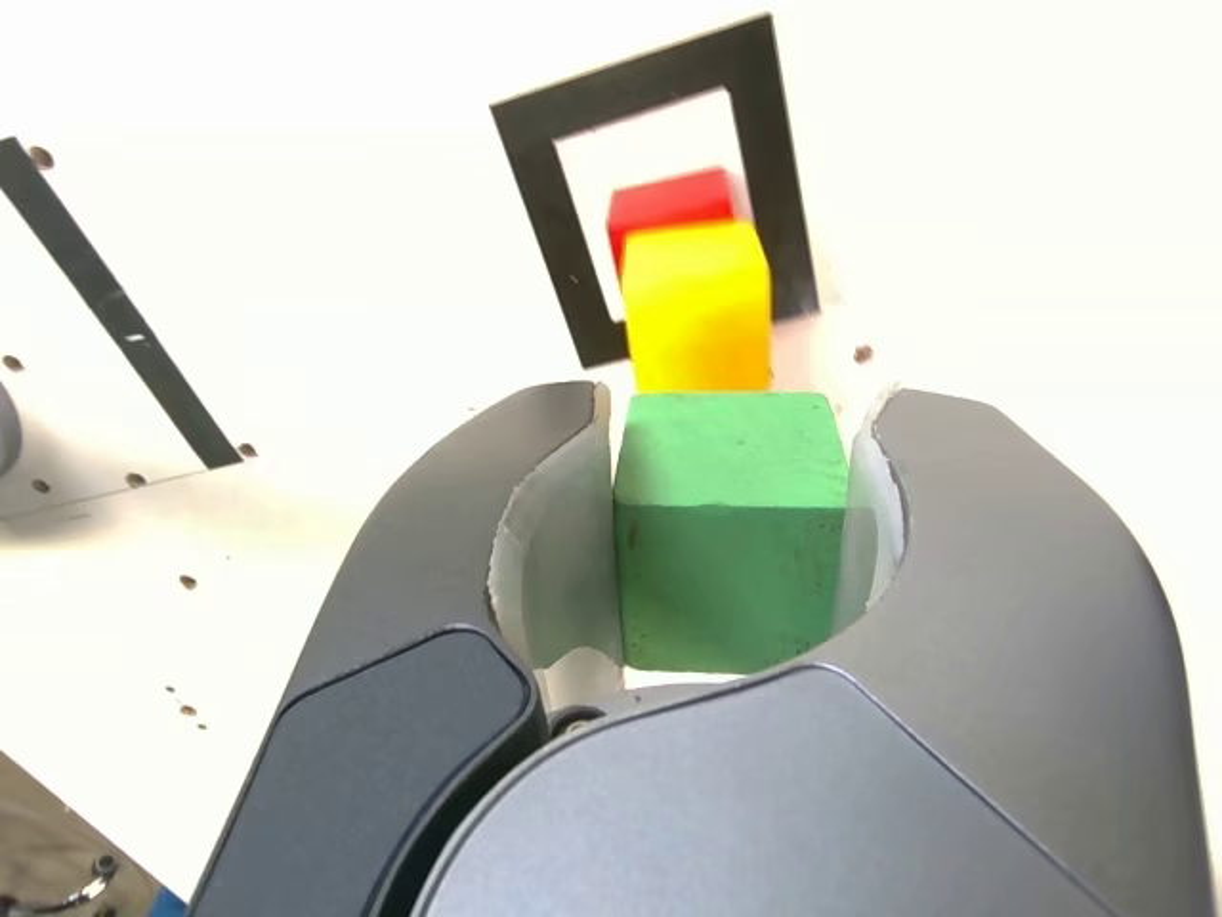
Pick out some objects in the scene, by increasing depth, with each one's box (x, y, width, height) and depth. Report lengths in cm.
1. yellow cube: [621, 222, 150, 170], 20.5 cm
2. red cube: [607, 168, 136, 107], 23.5 cm

